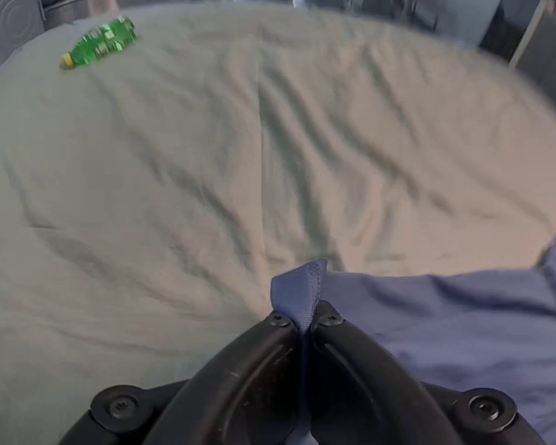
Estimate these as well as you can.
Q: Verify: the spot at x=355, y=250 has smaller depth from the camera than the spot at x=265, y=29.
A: yes
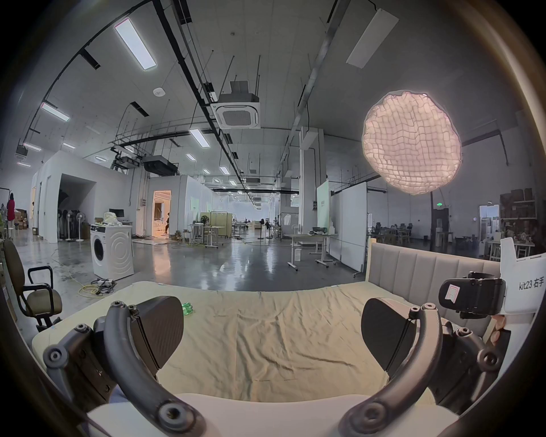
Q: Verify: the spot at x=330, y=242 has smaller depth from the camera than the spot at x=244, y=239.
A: yes
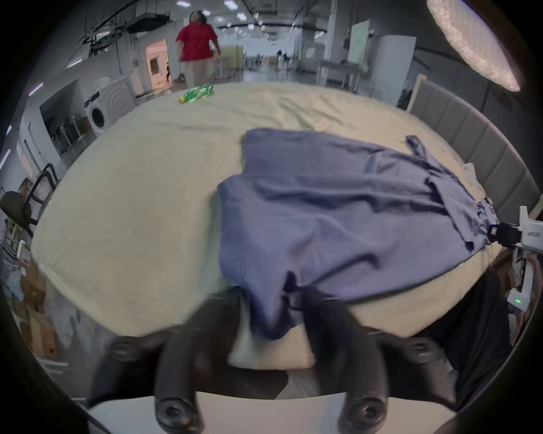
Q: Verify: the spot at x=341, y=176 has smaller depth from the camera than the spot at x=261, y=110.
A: yes
